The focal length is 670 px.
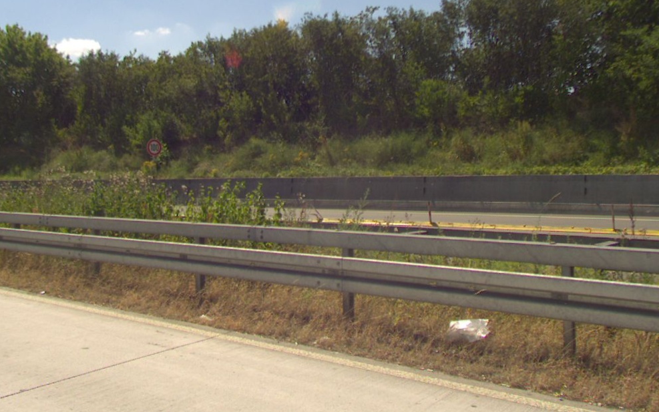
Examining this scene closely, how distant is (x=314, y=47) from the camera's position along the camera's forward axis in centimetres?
2782

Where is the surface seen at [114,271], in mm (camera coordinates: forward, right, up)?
(8803, -2913, -866)

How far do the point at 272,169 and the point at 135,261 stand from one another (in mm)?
18722

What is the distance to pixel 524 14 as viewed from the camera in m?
24.7

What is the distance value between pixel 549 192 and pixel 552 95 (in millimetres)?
4314

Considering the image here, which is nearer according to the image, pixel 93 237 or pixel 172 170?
pixel 93 237

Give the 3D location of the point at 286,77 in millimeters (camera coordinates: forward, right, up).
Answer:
(29398, -1969, 5583)

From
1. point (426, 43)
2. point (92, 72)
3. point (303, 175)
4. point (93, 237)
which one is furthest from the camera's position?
point (92, 72)

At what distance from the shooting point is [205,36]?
31.9 meters

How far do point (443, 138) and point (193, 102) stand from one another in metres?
12.7

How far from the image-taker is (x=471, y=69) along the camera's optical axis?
25.9m

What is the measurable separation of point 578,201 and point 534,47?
21.4ft

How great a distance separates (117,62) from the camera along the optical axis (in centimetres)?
3463

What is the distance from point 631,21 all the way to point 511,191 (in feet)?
27.0

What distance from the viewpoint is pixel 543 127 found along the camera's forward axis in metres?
22.6

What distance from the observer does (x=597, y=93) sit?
22516 millimetres

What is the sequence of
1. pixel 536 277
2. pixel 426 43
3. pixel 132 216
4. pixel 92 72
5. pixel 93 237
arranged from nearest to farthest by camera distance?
pixel 536 277, pixel 93 237, pixel 132 216, pixel 426 43, pixel 92 72

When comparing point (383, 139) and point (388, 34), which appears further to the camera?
point (388, 34)

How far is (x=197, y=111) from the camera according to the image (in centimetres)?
3092

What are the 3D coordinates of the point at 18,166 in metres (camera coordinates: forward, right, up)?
(36.25, -17.73, 2.13)

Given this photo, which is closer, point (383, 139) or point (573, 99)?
point (573, 99)

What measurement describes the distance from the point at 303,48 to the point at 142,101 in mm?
9758

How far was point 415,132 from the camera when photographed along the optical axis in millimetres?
24466
